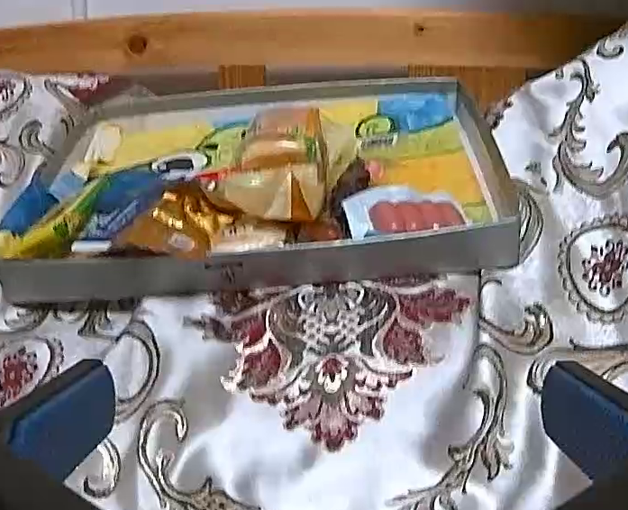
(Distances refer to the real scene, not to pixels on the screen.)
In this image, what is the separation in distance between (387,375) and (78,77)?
0.45 meters

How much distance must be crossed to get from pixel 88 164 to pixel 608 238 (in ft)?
1.41

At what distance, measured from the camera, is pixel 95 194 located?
0.47 m

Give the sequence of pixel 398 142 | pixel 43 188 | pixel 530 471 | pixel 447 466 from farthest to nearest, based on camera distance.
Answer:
pixel 398 142, pixel 43 188, pixel 447 466, pixel 530 471

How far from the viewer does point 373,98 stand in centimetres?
60.5

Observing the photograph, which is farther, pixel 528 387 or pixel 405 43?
pixel 405 43

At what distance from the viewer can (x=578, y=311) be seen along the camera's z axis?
36.2 centimetres

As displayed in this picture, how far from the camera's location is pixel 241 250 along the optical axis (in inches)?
15.74

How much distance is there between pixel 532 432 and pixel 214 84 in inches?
18.75

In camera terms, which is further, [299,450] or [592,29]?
[592,29]

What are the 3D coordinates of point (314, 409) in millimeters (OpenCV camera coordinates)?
(0, 84, 358)

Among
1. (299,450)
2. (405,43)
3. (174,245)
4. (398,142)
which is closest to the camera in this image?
(299,450)

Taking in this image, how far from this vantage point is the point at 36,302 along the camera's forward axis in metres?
0.44

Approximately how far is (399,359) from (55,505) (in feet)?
1.03

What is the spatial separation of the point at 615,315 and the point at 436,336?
0.10 meters

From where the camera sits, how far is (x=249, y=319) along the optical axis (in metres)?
0.40

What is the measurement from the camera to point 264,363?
379 millimetres

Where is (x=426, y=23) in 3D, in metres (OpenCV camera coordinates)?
(0.108, -0.221, 0.607)

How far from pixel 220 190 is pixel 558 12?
0.40 metres

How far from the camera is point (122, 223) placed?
1.372ft

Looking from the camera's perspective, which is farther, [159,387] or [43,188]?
[43,188]

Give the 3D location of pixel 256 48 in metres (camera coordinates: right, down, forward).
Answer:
(-0.057, -0.201, 0.629)

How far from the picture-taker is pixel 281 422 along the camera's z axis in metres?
0.35
